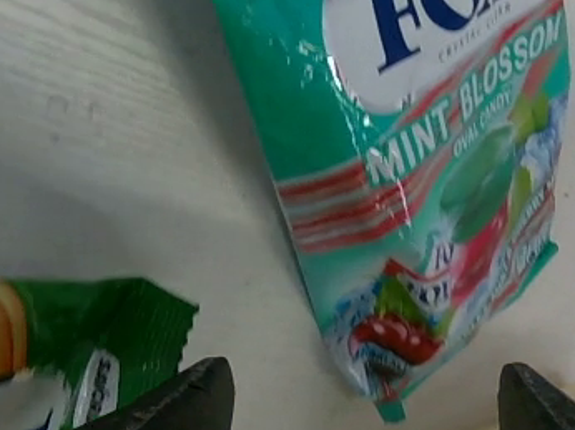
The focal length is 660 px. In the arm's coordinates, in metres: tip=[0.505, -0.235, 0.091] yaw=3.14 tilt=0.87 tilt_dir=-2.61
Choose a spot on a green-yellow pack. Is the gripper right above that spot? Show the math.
Green-yellow pack: pixel (15, 377)
Where the gripper would land: (220, 292)
Gap right in the image ~ -0.060 m
Gap up in the image ~ 0.012 m, after correcting for the viewing angle (in raw pixels, the point is below the landing spot)
Image right, in the arm's axes = (cos(yaw), sin(yaw)) = (cos(3.14), sin(3.14)) = (-1.000, 0.002)
Image up, in the arm's axes = (-sin(yaw), cos(yaw)) = (-0.002, -1.000)
Move = gap right * image right + gap up * image up = -0.060 * (-1.000, 0.002) + 0.012 * (-0.002, -1.000) = (0.060, -0.012) m
Target = tip + move = (0.505, -0.235) + (0.060, -0.012) = (0.565, -0.247) m
Distance to move = sqrt(0.060**2 + (-0.012)**2) = 0.061 m
Lined up (within 0.02 m)? 0.061 >= 0.02, so no
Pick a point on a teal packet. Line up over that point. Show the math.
Teal packet: pixel (439, 130)
Where the gripper would land: (220, 292)
Gap right in the image ~ 0.048 m
Gap up in the image ~ 0.044 m
Image right, in the arm's axes = (cos(yaw), sin(yaw)) = (cos(3.14), sin(3.14)) = (-1.000, 0.002)
Image up, in the arm's axes = (-sin(yaw), cos(yaw)) = (-0.002, -1.000)
Move = gap right * image right + gap up * image up = 0.048 * (-1.000, 0.002) + 0.044 * (-0.002, -1.000) = (-0.048, -0.044) m
Target = tip + move = (0.505, -0.235) + (-0.048, -0.044) = (0.457, -0.279) m
Distance to move = sqrt((-0.048)**2 + (-0.044)**2) = 0.065 m
Lined up to begin with (within 0.02 m)? 0.065 >= 0.02, so no
